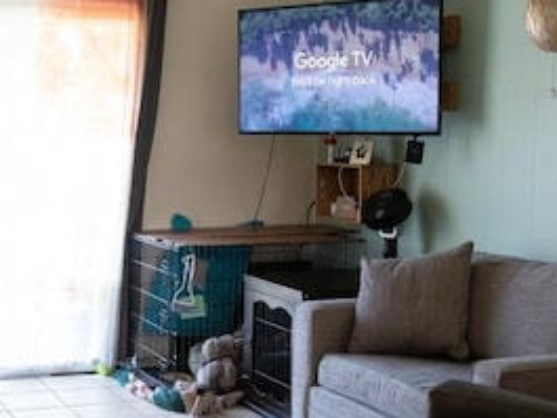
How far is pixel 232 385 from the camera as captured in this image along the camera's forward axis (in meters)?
5.29

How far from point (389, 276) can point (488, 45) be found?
1191mm

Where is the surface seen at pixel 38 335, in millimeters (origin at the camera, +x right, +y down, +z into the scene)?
(-1281, 675, 5706)

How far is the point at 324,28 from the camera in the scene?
533cm

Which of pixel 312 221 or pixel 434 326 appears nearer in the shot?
pixel 434 326

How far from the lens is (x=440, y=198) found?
17.3ft

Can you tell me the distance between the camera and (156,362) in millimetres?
5874

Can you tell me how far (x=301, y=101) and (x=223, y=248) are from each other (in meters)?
0.84

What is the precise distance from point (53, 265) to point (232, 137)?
4.11 feet

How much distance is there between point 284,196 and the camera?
631cm

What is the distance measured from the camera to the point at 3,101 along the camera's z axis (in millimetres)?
5509

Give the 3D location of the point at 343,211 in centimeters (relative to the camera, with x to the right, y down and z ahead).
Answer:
(34, 1, 572)

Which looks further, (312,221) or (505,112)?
(312,221)

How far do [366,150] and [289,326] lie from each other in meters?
1.07

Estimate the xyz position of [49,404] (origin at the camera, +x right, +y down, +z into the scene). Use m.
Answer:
(-1.12, 0.95, 5.20)

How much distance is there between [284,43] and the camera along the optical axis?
18.2ft

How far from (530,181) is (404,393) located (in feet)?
4.10

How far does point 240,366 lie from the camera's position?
17.7 feet

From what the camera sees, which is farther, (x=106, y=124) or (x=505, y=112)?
(x=106, y=124)

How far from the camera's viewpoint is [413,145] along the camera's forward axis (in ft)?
17.4

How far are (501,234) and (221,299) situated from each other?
149cm
